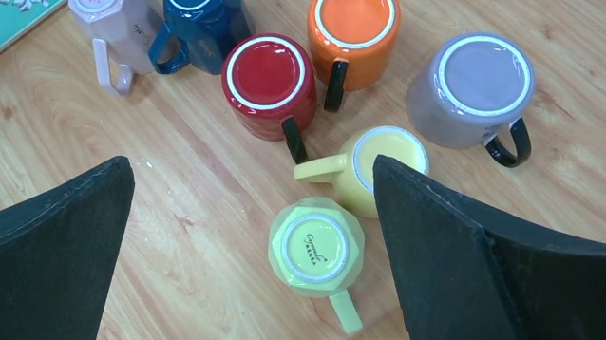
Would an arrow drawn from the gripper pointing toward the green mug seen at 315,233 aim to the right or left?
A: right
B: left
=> A
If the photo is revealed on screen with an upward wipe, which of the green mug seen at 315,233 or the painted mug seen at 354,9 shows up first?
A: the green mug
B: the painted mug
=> A
